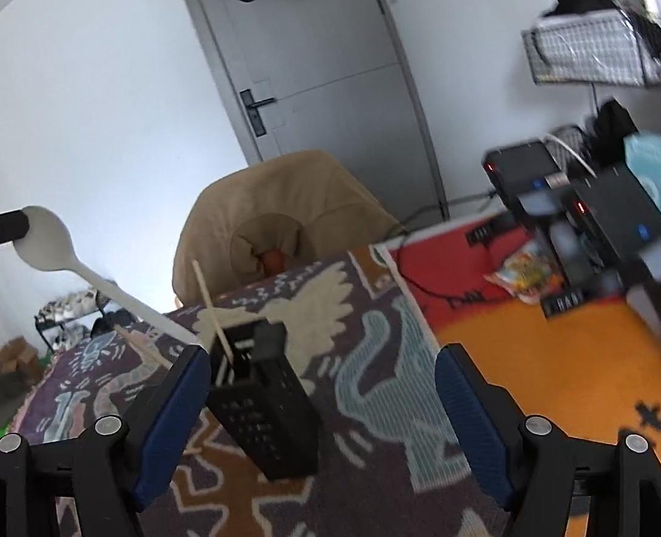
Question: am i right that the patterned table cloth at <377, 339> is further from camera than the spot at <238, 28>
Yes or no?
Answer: no

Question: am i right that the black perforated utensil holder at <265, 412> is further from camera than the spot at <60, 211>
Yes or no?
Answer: no

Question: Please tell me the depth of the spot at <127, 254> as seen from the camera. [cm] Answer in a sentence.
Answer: The spot at <127, 254> lies at roughly 183.8 centimetres from the camera.

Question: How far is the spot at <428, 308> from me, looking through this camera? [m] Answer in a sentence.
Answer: In camera coordinates, the spot at <428, 308> has a depth of 0.428 metres.

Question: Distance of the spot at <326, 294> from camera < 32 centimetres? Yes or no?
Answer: no

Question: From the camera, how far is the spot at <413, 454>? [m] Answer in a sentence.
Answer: The spot at <413, 454> lies at roughly 0.262 metres from the camera.

